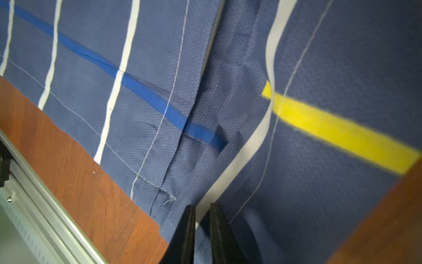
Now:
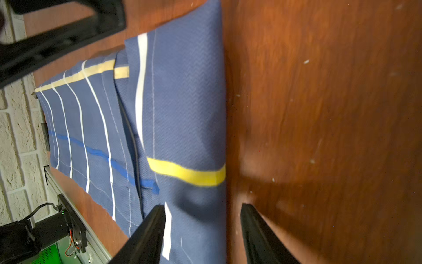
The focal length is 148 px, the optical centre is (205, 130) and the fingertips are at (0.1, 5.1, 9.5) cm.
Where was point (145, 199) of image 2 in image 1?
[183, 152]
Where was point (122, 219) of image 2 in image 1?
[119, 166]
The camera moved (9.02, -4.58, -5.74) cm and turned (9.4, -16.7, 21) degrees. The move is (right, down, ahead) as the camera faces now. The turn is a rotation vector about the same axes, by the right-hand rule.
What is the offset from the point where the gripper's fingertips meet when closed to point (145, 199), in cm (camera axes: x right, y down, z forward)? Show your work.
In image 1: (183, 152)
Lens distortion: small
With the camera's turn undone = (183, 152) rotated by (-9.4, 16.7, -21) degrees = (240, 176)
Shift in x = 240 − 145 = 95 px
Pixels from centre = 240 − 205 = 35 px
Depth = (focal length × move right − pixels from centre × move ahead) ÷ shift = (148 × 9.02 − 35 × (-5.74)) ÷ 95 = (1334.96 − (-200.9)) ÷ 95 = 1535.86 ÷ 95 = 16.2 cm
Right of the camera ≈ -6.5 cm
Down from the camera ≈ 7.0 cm
Offset = (right, down, depth) − fingertips = (-6.5, 7.0, 16.2) − (0.1, 5.1, 9.5) = (-6.6, 1.9, 6.7) cm
Between the fingers? no
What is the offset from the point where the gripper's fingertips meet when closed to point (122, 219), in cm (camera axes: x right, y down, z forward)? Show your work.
In image 1: (119, 166)
Lens distortion: small
With the camera's turn undone = (119, 166) rotated by (-9.4, 16.7, -21) degrees = (187, 208)
Shift in x = 187 − 122 = 65 px
Pixels from centre = 187 − 205 = -18 px
Depth = (focal length × move right − pixels from centre × move ahead) ÷ shift = (148 × 9.02 − (-18) × (-5.74)) ÷ 65 = (1334.96 − 103.32) ÷ 65 = 1231.64 ÷ 65 = 18.9 cm
Right of the camera ≈ -10.7 cm
Down from the camera ≈ 10.6 cm
Offset = (right, down, depth) − fingertips = (-10.7, 10.6, 18.9) − (0.1, 5.1, 9.5) = (-10.8, 5.5, 9.4) cm
Between the fingers? no
